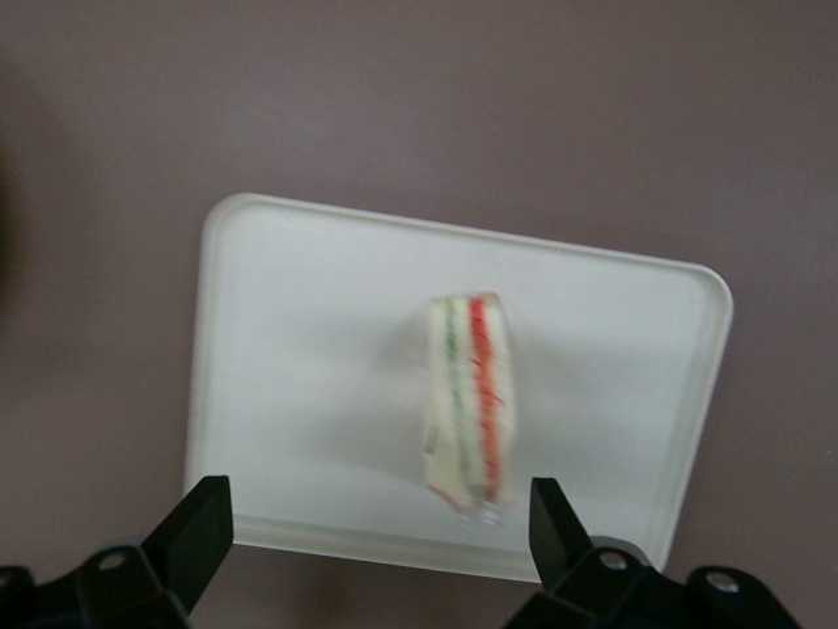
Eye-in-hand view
Q: How wide is the tray, so I know how far to open the claw in inches?
A: 10.6
Q: I'd like the distance from the camera to the tray. Report lengths in inches.
A: 14.7
Q: Next: overall length of the tray. Report lengths in inches.
A: 15.2
